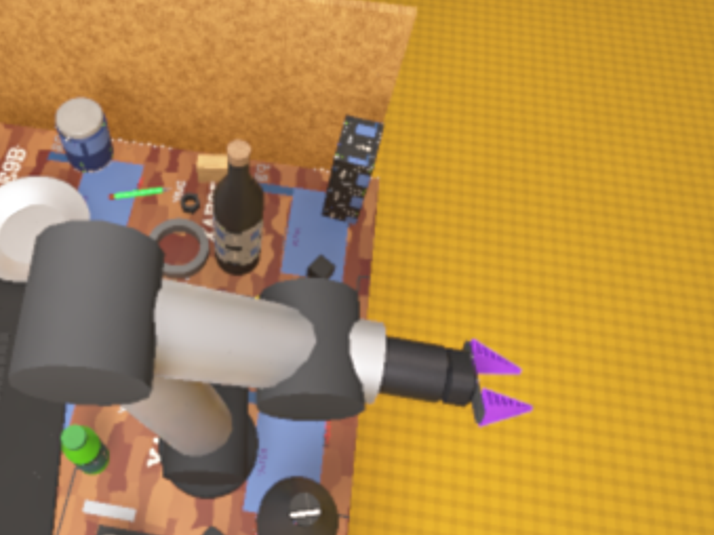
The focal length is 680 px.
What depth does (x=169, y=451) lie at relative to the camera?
85.0cm

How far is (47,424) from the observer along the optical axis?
948 mm

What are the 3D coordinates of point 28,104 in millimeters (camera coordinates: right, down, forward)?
(-741, -370, 1441)

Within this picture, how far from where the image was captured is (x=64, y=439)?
82.3cm

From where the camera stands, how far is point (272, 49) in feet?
4.117

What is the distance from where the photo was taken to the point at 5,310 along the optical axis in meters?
1.009

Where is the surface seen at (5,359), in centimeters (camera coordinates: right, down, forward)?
(-53.3, 14.1, 97.6)

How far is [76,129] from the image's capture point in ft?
3.471

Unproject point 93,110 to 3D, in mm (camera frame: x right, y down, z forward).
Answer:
(-437, -262, 1079)

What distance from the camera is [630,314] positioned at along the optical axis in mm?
1937

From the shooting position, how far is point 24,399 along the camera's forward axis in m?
0.957

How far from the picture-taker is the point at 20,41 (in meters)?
1.265
